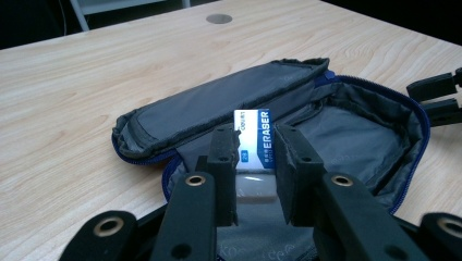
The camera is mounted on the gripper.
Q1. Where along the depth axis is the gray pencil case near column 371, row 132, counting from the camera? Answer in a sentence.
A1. The distance between the camera and the gray pencil case near column 371, row 132 comes out to 22.1 cm.

